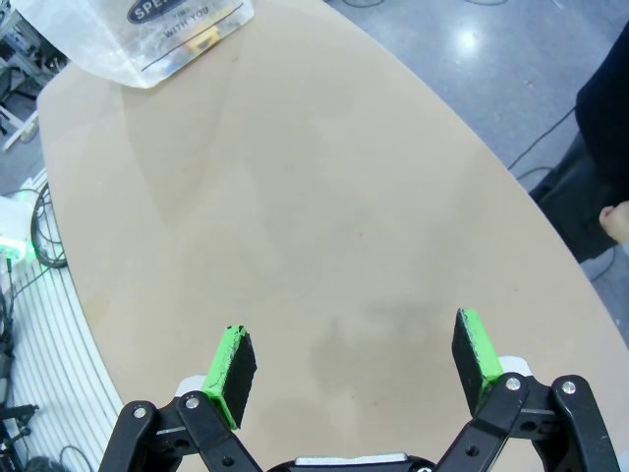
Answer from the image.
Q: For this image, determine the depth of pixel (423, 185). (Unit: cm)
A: 42.0 cm.
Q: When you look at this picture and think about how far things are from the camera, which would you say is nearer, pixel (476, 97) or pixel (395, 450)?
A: Pixel (395, 450).
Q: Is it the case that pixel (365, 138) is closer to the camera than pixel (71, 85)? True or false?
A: True.
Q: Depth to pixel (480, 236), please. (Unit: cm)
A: 39.4 cm.
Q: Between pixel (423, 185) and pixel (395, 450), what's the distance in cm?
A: 31.7 cm.
